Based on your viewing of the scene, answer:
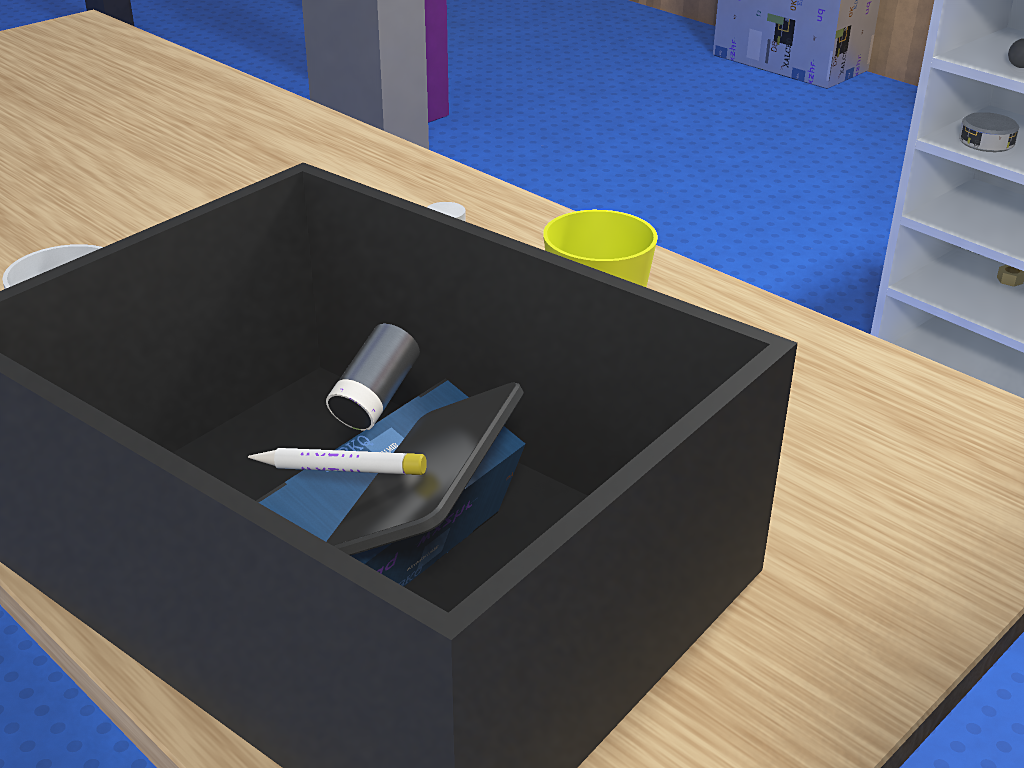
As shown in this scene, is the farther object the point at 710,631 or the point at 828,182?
the point at 828,182

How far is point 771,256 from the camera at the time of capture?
2538 mm

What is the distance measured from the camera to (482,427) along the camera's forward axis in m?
0.71

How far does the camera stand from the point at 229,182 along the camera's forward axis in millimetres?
1300

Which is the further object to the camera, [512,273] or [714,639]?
[512,273]

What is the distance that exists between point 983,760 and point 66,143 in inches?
49.68

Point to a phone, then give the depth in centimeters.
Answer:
(444, 476), 66.4 centimeters

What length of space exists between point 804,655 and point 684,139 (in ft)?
7.99

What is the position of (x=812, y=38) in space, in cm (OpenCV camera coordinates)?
(79.2, -91.0, 331.3)

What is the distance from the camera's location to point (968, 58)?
6.260 ft

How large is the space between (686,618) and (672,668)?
3.4cm

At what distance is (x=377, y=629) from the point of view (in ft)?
1.79

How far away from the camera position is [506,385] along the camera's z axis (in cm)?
75.4

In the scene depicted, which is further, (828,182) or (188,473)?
(828,182)

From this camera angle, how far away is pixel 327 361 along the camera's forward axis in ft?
3.23

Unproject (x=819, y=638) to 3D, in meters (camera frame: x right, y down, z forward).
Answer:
(0.185, 0.153, 0.756)

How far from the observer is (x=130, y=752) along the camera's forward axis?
147.4cm

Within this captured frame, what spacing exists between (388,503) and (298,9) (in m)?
3.50
